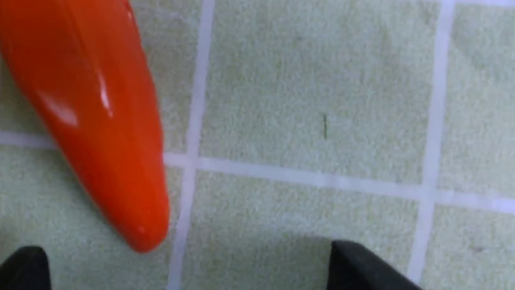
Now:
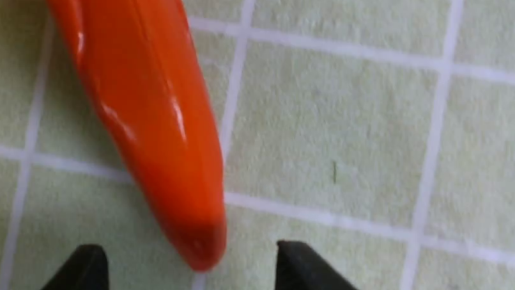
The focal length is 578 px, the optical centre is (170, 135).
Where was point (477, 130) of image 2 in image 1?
[490, 65]
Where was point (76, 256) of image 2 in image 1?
on the gripper
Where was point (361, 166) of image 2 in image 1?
[355, 117]
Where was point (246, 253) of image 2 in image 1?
[233, 224]
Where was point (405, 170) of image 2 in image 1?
[407, 118]
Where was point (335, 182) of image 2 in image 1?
[326, 137]
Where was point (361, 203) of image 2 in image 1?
[359, 159]
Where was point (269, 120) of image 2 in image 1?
[247, 74]
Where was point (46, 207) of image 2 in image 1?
[14, 189]
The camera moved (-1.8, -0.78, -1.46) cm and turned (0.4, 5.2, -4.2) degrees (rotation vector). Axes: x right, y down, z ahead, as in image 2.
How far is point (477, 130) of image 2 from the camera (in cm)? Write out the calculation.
In image 1: (490, 65)
Lens distortion: small
Corrected for the turn = (490, 65) rotated by (-0.4, -5.2, 4.2) degrees = (428, 93)
Disparity in x = 428 - 477 = -49 px
Pixels from centre = 428 - 170 = 258 px
Depth = (focal length * move right - pixels from centre * move ahead) / disparity = (578 * (-1.8) - 258 * (-1.46)) / (-49) = (-1040.4 - (-376.68)) / (-49) = -663.72 / (-49) = 13.5 cm
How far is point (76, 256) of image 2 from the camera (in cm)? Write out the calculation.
In image 1: it moves with the camera, so can't triangulate
Depth by eye ~ 10.8 cm
